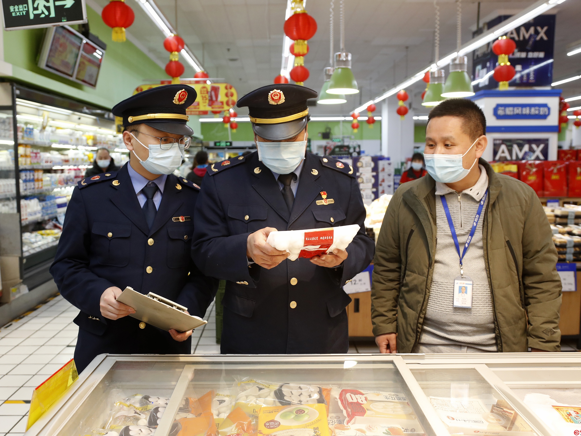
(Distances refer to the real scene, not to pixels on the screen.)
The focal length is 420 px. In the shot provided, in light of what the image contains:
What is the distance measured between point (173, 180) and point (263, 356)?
0.98 metres

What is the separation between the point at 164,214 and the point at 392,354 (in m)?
1.13

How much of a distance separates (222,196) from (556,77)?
747 inches

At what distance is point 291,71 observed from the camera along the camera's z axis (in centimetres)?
613

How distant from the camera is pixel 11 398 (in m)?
3.42

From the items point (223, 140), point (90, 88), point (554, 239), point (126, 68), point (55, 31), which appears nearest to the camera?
point (554, 239)

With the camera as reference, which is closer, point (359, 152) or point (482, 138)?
point (482, 138)

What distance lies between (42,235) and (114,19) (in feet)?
13.0

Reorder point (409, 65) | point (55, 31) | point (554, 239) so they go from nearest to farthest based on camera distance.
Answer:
point (554, 239) → point (55, 31) → point (409, 65)

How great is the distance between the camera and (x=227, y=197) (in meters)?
1.79

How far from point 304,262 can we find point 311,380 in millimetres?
486

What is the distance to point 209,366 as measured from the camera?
1.48 meters

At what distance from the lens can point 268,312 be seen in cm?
177

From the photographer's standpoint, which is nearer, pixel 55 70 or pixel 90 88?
pixel 55 70

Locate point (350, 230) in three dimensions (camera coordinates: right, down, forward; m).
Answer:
(0.20, 0.04, 1.38)

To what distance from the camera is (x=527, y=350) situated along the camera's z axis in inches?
76.9

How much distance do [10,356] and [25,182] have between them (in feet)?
9.26

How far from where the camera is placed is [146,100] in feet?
6.02

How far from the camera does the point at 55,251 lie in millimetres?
7081

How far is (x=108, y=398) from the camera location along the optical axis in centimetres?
139

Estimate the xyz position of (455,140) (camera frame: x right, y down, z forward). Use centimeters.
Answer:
(74, -35, 190)

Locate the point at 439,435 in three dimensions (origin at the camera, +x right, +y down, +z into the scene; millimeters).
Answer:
(403, 587, 1138)

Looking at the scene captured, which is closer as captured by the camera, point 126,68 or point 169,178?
point 169,178
